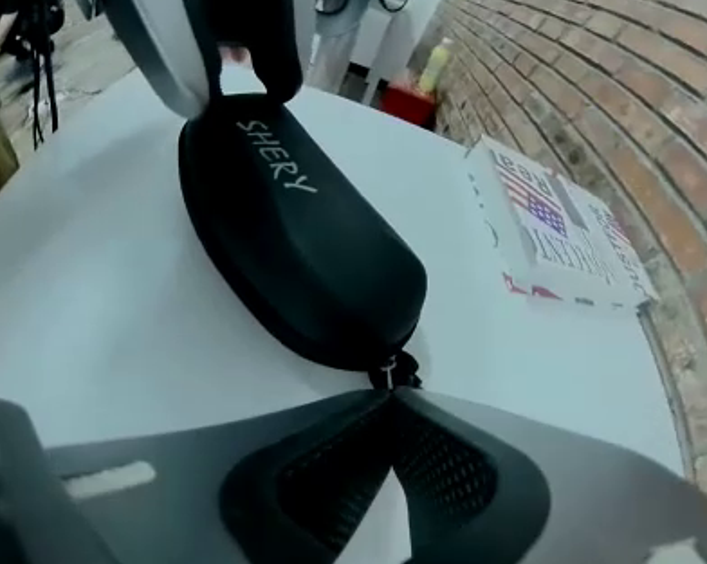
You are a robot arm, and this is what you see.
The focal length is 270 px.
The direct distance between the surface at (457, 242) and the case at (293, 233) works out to 143 mm.
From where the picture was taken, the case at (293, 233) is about 91 mm away.
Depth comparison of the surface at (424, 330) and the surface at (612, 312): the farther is the surface at (612, 312).
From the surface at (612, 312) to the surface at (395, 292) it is 291 mm.
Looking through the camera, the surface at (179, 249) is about 130 mm away.
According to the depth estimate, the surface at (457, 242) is 193 mm from the camera.
